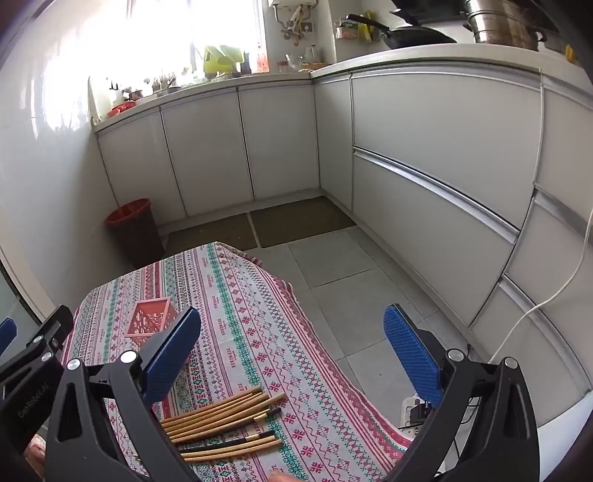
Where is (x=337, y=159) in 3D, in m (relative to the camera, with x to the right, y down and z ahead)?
(0.220, -0.420, 1.047)

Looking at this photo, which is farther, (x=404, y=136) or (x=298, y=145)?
(x=298, y=145)

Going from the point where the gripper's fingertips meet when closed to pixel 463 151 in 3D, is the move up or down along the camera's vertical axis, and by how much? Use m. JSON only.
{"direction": "up", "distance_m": 0.256}

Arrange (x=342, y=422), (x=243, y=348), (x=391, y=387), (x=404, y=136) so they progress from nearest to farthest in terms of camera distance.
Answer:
(x=342, y=422), (x=243, y=348), (x=391, y=387), (x=404, y=136)

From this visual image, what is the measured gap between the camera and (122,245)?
90.9 cm

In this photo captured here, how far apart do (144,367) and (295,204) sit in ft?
4.39

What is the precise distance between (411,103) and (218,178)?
39.45 inches

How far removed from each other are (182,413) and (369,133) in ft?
3.10

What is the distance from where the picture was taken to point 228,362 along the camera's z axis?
33.5 centimetres

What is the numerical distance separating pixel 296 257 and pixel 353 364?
1.733 ft

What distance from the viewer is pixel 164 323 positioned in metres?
0.29

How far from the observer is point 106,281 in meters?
0.79

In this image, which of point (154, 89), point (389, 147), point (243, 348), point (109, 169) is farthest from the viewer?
point (154, 89)

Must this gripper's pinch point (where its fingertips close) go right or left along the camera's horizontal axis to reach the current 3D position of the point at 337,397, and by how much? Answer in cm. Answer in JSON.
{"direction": "right", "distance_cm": 6.4}

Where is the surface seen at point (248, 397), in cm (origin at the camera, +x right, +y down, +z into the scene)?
(-6.6, 22.6, 27.9)

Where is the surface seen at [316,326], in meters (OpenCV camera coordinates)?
(0.074, 0.255, 0.681)

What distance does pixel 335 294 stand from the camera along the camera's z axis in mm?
783

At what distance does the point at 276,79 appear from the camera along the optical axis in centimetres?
95.0

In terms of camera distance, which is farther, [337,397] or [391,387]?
[391,387]

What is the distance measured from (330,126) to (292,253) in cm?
65.1

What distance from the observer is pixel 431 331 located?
592mm

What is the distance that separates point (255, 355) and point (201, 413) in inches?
5.38

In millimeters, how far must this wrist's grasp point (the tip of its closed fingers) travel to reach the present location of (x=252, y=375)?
260

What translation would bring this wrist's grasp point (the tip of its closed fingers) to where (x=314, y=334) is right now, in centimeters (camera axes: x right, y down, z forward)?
(3.9, 13.0, 27.6)

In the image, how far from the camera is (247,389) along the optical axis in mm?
296

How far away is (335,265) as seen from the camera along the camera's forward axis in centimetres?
91.4

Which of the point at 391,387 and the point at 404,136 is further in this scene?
the point at 404,136
